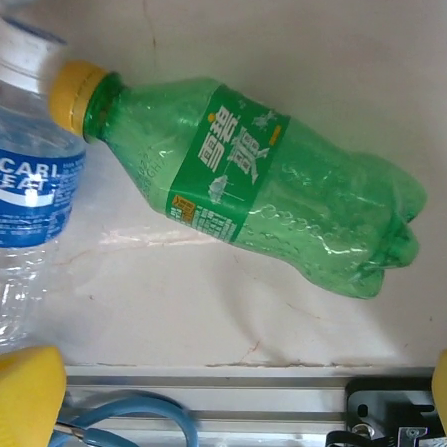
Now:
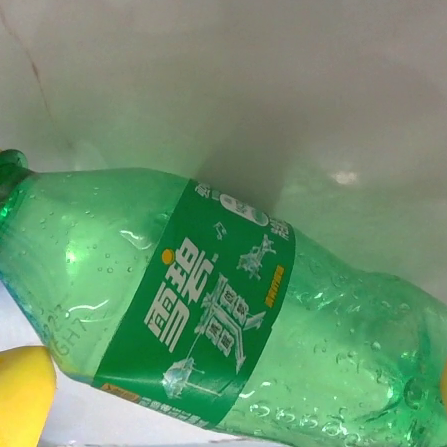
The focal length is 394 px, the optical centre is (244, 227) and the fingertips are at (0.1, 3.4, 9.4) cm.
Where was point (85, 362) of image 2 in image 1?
[164, 182]
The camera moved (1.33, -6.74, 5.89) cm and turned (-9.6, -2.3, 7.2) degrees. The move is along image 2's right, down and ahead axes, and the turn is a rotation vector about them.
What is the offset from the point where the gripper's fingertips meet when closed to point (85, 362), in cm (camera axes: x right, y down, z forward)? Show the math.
In image 1: (164, 182)
Lens distortion: small
Corrected for the turn = (164, 182) rotated by (9.6, 2.3, -7.2) degrees = (169, 124)
Disparity in y = 124 - 362 = -238 px
Pixels from centre = 124 - 227 = -103 px
Depth = (focal length * move down - pixels from centre * move ahead) / disparity = (394 * (-6.74) - (-103) * 5.89) / (-238) = (-2655.56 - (-606.67)) / (-238) = -2048.89 / (-238) = 8.6 cm
Right of the camera = (x - centre x) * depth / focal length = (85 - 244) * 8.6 / 394 = -3.5 cm
Down from the camera = (y - centre y) * depth / focal length = (362 - 227) * 8.6 / 394 = 2.9 cm
Offset = (right, down, depth) - fingertips = (-3.5, 2.9, 8.6) - (0.1, 3.4, 9.4) = (-3.6, -0.5, -0.8) cm
Between the fingers? maybe
